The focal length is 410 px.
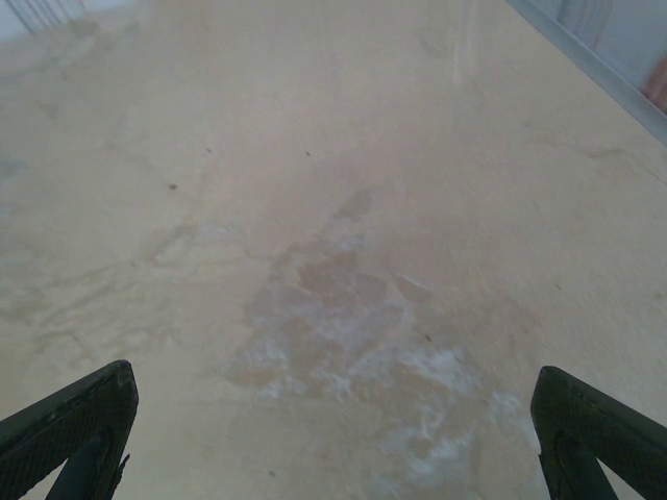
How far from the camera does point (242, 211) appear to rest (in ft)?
0.742

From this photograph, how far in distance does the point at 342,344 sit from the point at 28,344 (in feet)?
0.511

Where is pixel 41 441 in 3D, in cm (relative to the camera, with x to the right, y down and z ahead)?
(-4.7, 3.1, 6.5)

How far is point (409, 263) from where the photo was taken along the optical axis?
0.194 meters

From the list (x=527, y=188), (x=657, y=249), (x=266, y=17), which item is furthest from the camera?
(x=266, y=17)

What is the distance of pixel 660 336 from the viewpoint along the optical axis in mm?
160

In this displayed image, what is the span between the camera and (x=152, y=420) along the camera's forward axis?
0.562 ft

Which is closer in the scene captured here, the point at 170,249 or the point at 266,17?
the point at 170,249

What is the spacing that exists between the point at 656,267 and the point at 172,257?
0.228m

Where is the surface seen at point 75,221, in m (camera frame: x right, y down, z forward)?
(-0.151, -0.015, 0.241)

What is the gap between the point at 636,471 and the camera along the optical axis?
66 millimetres

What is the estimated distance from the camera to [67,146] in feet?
0.922

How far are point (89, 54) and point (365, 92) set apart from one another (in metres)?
0.248

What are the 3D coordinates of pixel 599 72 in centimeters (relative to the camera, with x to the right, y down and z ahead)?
(18.1, -11.8, 27.4)

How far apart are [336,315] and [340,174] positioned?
8.5 cm

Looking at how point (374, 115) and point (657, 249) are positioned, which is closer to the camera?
point (657, 249)

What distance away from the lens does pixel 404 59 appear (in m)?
0.278

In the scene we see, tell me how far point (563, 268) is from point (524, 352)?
0.045m

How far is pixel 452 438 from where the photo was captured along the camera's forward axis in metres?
0.152

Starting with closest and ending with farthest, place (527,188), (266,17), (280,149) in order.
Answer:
1. (527,188)
2. (280,149)
3. (266,17)

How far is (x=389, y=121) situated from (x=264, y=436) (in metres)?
0.185

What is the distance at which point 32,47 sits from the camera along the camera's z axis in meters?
0.363

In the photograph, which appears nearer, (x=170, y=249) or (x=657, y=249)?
(x=657, y=249)
